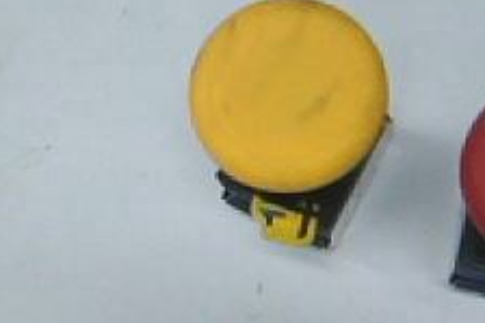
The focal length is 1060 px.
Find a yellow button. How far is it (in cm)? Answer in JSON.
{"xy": [291, 94], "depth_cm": 20.3}
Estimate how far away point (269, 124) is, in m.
0.202
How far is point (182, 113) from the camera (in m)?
0.282
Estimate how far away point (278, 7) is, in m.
0.206
